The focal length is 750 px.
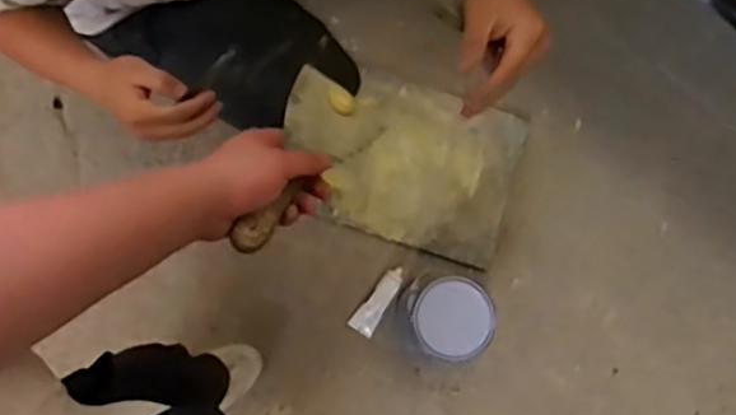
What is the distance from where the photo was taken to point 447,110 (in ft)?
5.268

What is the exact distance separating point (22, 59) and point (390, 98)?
0.836 meters

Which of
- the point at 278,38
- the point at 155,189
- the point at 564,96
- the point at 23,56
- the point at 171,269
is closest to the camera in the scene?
the point at 155,189

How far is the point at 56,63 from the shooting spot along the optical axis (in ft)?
2.959

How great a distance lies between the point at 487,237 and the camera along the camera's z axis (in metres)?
1.609

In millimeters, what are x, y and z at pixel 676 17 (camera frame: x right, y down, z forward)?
(692, -428, 1712)

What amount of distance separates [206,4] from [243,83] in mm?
143

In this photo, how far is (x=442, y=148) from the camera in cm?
160.2

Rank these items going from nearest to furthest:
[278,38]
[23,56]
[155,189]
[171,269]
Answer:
[155,189] < [23,56] < [278,38] < [171,269]

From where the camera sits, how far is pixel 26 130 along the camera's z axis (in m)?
1.524

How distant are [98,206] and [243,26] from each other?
29.07 inches

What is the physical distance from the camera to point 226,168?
1.841 feet

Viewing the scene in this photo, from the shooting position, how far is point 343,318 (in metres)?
1.540

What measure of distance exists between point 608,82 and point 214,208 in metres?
1.332

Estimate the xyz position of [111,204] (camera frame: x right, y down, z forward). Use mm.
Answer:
(-167, -2, 482)

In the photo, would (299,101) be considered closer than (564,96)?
Yes

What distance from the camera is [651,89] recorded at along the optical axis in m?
1.703

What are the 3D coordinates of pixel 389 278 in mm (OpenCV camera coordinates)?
(42, 144, 1553)

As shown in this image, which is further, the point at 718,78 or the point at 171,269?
the point at 718,78

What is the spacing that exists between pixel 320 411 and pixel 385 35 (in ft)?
2.591

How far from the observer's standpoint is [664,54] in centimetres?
170.3

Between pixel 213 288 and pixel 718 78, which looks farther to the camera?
pixel 718 78

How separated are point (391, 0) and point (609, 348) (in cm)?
86.0
